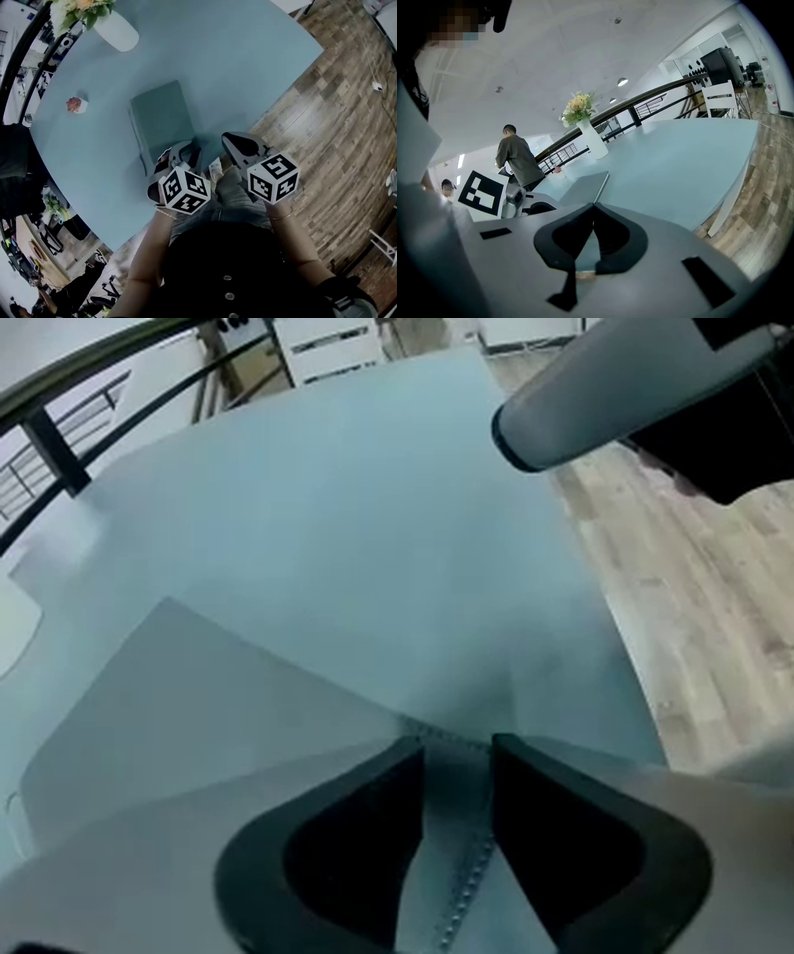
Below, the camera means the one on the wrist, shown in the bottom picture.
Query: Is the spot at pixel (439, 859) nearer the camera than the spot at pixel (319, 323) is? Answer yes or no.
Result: yes
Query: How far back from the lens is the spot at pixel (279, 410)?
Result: about 43.3 centimetres
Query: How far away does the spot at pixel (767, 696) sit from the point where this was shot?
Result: about 63.7 centimetres
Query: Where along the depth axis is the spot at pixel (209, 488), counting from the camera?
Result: about 32.7 centimetres
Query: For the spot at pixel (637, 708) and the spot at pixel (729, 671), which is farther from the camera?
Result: the spot at pixel (729, 671)
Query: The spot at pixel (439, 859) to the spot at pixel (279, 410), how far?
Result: about 53.8 centimetres
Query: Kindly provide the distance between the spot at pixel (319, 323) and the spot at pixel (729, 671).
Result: about 168.6 centimetres
